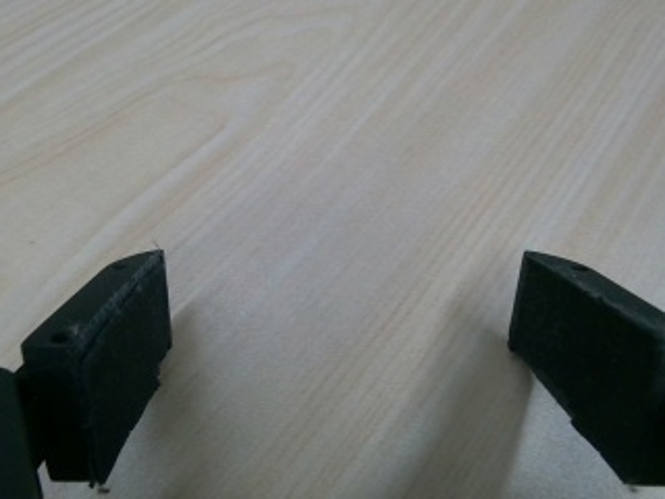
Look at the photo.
1. For point 154,57 and point 115,202, whose distance to the camera is larger?
Point 154,57.
2. For point 152,308 and point 346,188, whose distance to the camera is larger?
Point 346,188.
3. For point 109,231 and point 316,53, whose distance to the camera is larger?
Point 316,53.
4. Please determine how far apart point 242,102 and point 346,188 are.
0.045m.
